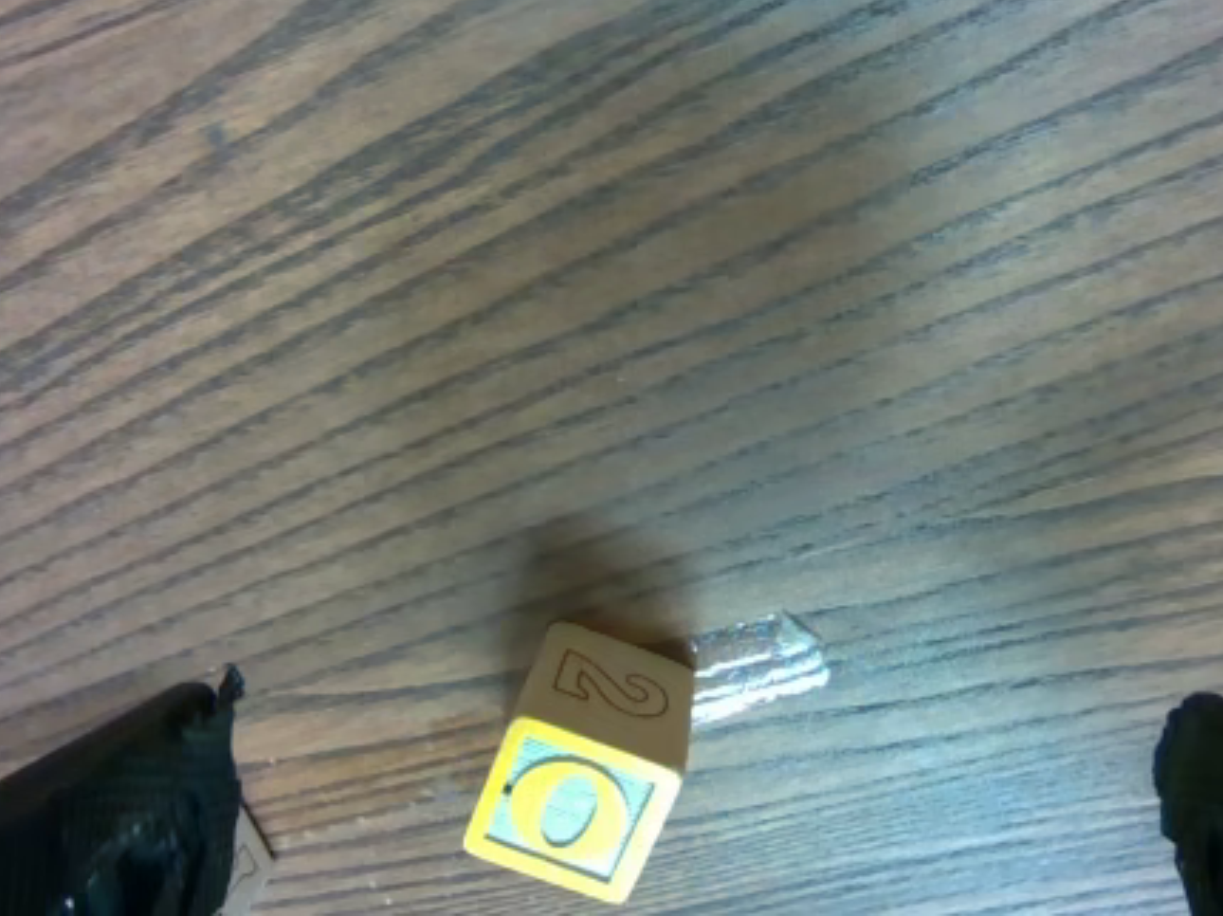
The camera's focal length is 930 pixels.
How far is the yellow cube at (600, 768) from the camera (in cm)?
15.3
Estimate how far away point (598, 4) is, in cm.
14.1
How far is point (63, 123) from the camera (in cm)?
15.1
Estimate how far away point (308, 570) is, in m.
0.175
